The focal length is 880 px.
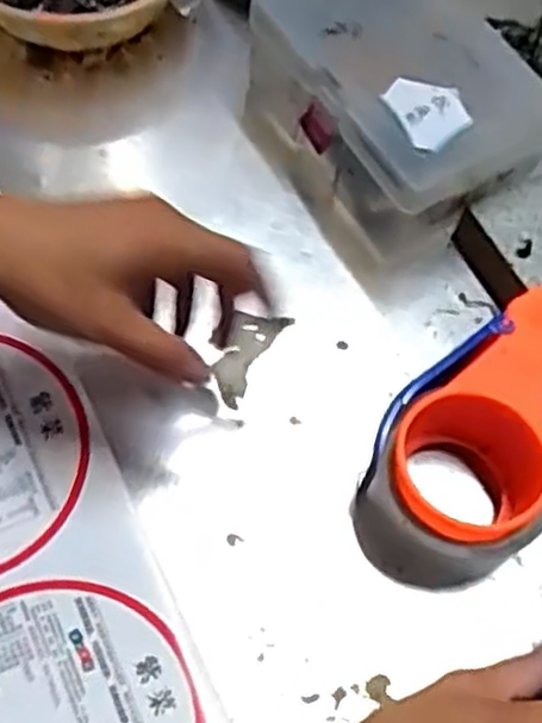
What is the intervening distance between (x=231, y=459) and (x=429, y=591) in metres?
0.13

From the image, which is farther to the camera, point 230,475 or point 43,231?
point 230,475

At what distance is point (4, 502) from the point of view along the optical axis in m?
0.47

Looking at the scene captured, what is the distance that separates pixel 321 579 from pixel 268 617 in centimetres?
3.6

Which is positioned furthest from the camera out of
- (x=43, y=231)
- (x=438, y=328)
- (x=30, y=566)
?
(x=438, y=328)

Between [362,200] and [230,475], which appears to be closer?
[230,475]

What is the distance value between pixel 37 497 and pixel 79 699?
10.7 cm

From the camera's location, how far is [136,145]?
627mm

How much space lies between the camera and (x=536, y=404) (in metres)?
0.50

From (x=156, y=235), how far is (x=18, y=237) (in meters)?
0.06

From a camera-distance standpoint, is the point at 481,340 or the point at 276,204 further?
the point at 276,204

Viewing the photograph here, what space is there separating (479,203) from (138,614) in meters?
0.32

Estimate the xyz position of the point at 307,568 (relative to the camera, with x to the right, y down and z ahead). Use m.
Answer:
(0.020, 0.112, 0.478)

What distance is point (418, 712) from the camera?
1.240 ft

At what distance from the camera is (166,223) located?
416mm

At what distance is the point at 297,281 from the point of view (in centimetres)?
56.5

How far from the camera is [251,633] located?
45.4 cm

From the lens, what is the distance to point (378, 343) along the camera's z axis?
546 mm

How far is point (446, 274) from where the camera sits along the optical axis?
1.885 feet

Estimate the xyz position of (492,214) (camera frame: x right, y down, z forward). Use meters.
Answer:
(0.138, -0.091, 0.559)

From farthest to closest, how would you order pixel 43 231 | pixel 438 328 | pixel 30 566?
pixel 438 328 → pixel 30 566 → pixel 43 231

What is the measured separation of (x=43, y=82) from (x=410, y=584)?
442 millimetres

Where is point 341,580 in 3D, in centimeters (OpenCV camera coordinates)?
(3.8, 11.9, 47.9)
